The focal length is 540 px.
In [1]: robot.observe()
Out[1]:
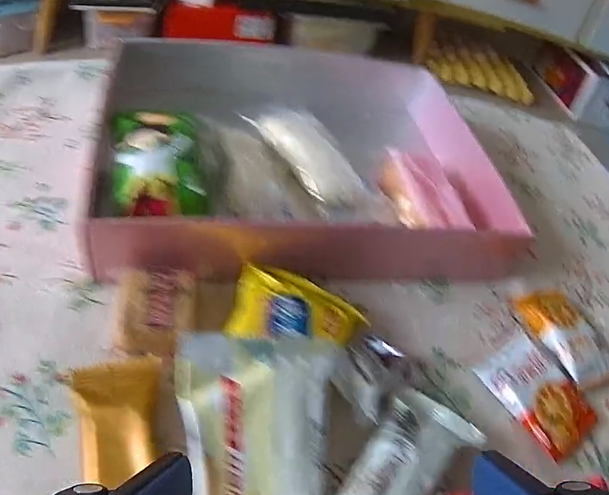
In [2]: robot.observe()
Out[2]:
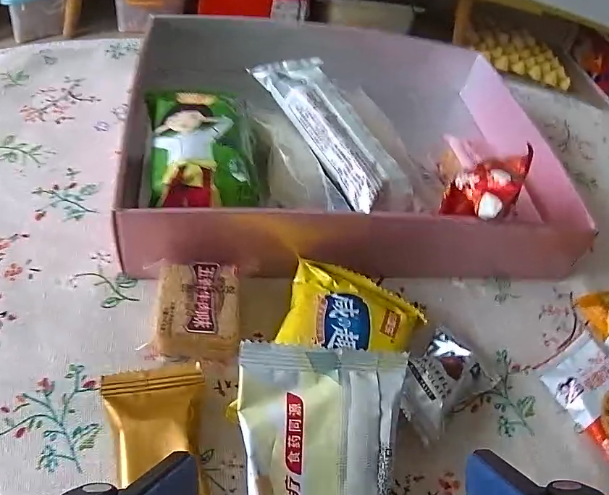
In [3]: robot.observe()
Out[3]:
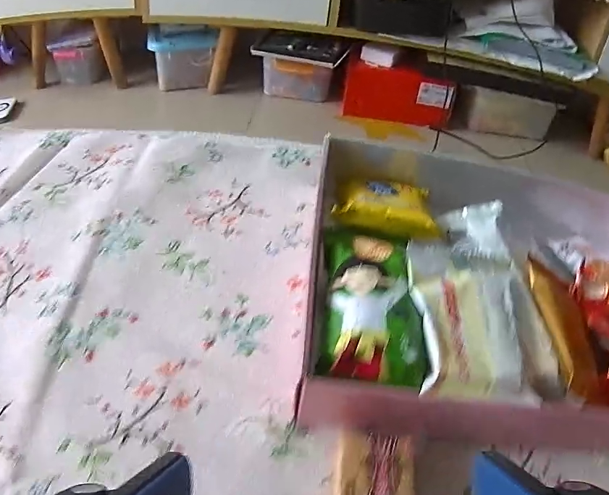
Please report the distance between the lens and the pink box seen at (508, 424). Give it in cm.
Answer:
22.9 cm
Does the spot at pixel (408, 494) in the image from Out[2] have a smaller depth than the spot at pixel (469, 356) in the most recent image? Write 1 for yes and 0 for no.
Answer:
1
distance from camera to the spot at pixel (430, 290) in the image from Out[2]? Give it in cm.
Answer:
27.0 cm
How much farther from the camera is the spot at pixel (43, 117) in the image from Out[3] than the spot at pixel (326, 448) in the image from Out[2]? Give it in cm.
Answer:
87.2 cm
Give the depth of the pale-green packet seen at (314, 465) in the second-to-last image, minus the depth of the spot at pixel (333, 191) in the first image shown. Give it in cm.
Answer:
-15.0 cm
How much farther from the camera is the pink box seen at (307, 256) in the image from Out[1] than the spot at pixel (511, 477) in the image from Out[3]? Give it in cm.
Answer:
17.1 cm
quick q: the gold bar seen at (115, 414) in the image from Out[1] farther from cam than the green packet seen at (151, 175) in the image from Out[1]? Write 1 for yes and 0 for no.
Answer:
0
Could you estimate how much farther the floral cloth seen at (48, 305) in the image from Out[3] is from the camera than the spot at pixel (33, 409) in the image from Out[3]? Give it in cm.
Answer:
4.6 cm
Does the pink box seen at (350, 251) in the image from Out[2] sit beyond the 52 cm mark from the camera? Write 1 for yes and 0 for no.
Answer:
0
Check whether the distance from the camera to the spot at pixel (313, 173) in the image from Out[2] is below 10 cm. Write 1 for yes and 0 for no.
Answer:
0
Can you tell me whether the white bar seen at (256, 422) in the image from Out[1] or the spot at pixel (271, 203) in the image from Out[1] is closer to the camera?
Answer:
the white bar seen at (256, 422) in the image from Out[1]
